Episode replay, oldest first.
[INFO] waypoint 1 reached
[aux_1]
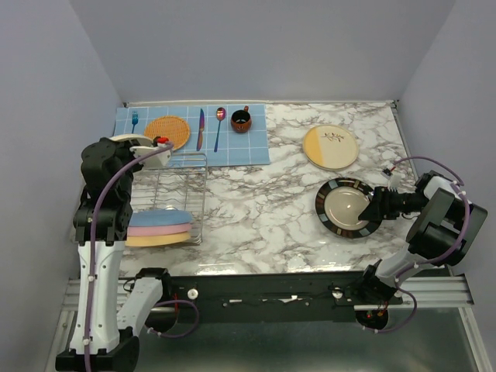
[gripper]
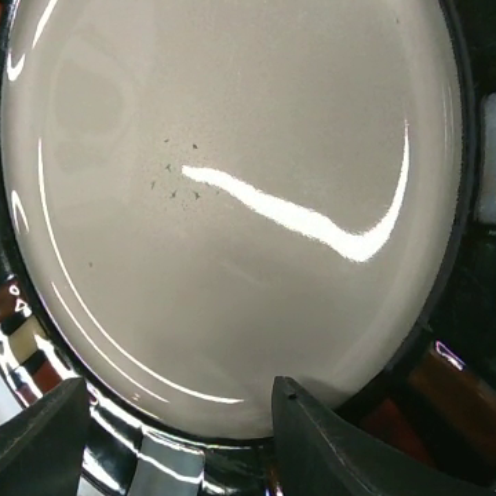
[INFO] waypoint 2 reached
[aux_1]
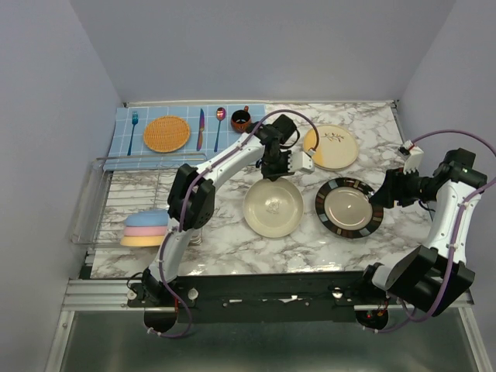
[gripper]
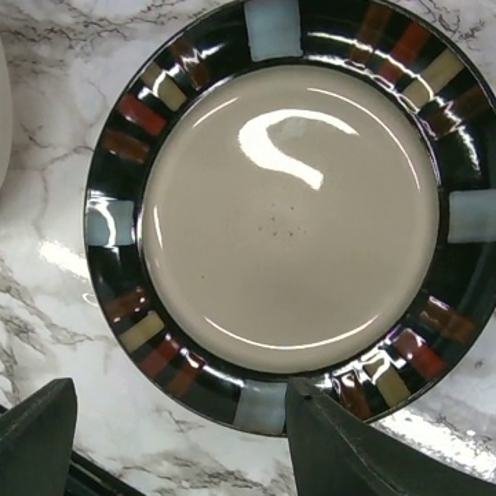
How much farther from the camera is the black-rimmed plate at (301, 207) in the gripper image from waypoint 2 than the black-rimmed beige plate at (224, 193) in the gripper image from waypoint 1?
13.5 cm
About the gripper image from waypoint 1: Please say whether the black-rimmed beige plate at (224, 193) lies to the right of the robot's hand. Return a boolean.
true
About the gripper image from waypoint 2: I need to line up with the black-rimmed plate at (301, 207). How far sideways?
right: 6.0 cm
